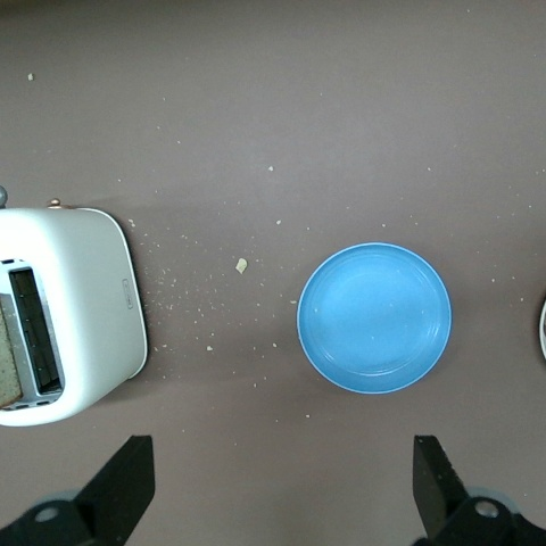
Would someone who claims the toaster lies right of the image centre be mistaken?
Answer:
yes
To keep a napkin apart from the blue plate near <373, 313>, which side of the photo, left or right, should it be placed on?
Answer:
left
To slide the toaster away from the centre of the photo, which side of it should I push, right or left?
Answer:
right
